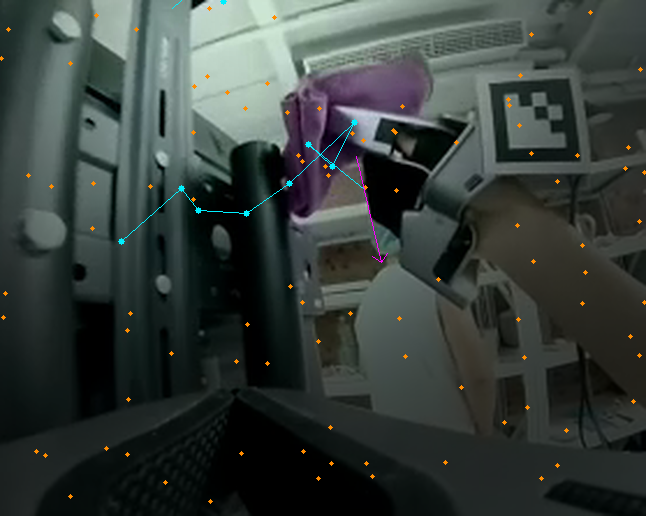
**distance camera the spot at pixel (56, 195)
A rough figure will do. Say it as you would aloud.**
ten centimetres

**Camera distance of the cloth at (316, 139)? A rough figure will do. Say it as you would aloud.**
twenty-six centimetres

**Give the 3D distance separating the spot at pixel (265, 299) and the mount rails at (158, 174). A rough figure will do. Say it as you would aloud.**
thirteen centimetres

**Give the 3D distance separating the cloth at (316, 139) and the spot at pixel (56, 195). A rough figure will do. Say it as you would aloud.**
twenty centimetres

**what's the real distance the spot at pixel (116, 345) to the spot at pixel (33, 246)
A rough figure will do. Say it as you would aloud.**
ten centimetres

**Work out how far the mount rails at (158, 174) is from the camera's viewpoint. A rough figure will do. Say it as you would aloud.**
twenty-two centimetres

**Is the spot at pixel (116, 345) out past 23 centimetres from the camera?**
no

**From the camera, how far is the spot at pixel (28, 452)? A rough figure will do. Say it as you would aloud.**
six centimetres

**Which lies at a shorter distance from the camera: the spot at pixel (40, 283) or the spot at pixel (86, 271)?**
the spot at pixel (40, 283)

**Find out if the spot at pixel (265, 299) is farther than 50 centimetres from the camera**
no

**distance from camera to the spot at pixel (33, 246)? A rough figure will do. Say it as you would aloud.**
eight centimetres

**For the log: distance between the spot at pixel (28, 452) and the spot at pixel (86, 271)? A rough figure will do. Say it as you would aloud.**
twelve centimetres

